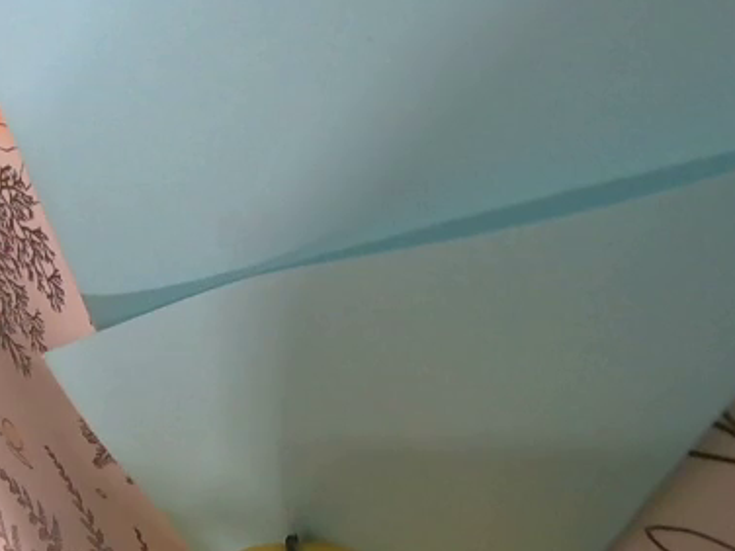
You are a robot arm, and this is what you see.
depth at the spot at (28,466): 151 millimetres.
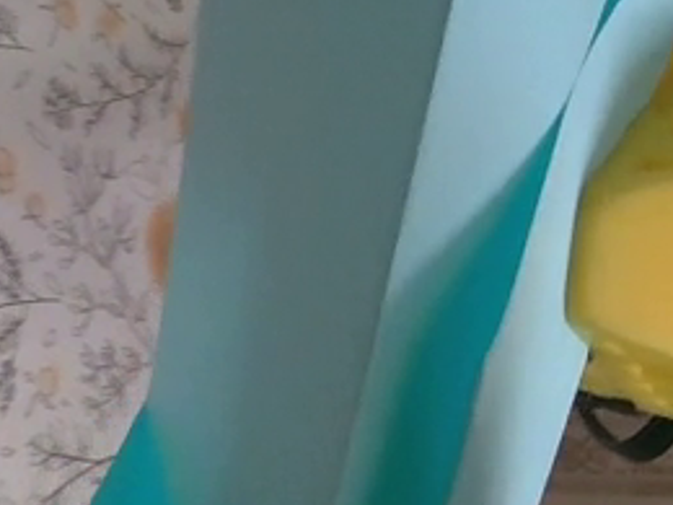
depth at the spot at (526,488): 119 millimetres.
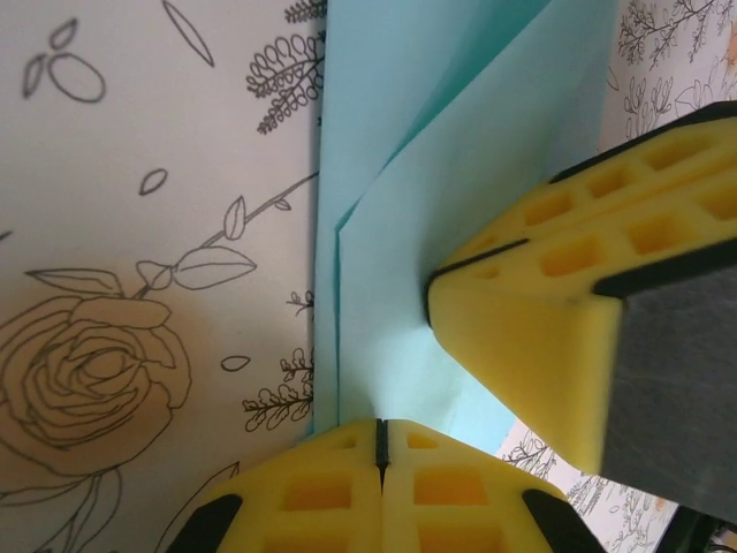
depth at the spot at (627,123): 138 millimetres.
